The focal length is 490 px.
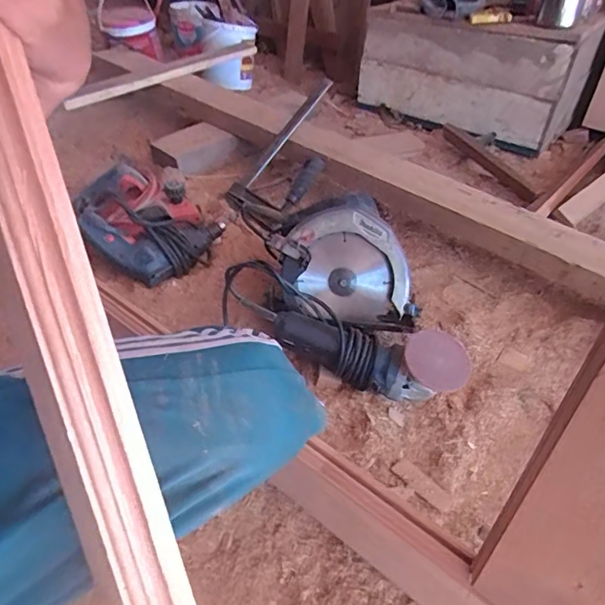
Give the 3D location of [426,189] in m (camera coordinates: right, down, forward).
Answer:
(0.232, -0.211, 0.918)

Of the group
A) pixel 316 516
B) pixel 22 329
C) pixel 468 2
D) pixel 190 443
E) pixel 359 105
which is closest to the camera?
pixel 190 443

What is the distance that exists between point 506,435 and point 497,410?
38 millimetres

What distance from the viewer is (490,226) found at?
2.846 feet

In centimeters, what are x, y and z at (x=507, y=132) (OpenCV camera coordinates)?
(50.7, -41.8, 120.8)

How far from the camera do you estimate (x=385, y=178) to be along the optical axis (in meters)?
0.965

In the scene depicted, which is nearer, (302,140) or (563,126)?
(302,140)

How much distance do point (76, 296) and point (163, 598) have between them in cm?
16.6

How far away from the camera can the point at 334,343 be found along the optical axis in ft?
2.344

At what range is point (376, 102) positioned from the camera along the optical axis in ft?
4.672

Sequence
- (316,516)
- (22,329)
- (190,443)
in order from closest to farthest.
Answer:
(190,443) < (316,516) < (22,329)

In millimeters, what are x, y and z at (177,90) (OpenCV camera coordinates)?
(-311, -530, 1260)

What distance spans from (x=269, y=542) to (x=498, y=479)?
0.316 m

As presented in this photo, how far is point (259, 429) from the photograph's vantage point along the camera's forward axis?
34.6 centimetres

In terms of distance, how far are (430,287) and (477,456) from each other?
36.8 cm

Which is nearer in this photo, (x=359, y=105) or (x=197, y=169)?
(x=197, y=169)

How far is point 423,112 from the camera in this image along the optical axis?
4.502 feet

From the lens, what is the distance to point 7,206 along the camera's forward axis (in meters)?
0.243

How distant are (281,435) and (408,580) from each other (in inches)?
10.68

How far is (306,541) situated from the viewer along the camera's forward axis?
1.880 ft

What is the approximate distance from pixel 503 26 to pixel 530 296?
1.916 ft

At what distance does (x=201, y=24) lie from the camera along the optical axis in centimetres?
150.6

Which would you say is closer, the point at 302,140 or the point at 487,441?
the point at 487,441
